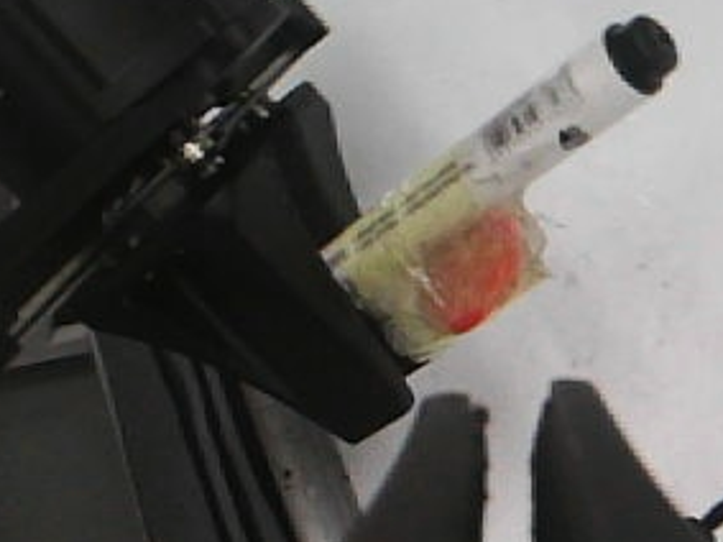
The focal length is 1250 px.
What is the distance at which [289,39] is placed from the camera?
0.30 meters

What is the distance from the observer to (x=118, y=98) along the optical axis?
27.1cm

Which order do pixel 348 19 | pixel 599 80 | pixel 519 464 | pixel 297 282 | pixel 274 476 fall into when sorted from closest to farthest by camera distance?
pixel 599 80 → pixel 297 282 → pixel 519 464 → pixel 274 476 → pixel 348 19

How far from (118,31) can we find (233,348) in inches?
3.12

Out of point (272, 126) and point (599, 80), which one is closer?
point (599, 80)

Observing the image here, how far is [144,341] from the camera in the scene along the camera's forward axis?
0.31 meters

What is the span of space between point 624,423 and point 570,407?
237 millimetres

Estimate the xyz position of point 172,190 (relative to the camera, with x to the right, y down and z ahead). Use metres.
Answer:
(-0.040, -0.018, 0.276)

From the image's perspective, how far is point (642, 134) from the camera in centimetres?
36.4

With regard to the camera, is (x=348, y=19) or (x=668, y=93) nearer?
(x=668, y=93)

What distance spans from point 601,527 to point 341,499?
0.30 meters

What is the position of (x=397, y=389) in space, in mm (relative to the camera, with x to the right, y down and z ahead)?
(9, 28, 303)

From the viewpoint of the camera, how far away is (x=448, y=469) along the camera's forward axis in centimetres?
9.6

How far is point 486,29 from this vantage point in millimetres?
414

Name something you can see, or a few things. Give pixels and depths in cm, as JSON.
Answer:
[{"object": "marker", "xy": [527, 139], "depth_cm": 26.5}]

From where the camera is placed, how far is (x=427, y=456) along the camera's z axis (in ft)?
0.32

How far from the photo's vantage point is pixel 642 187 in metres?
0.36

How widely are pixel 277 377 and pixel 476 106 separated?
0.14m
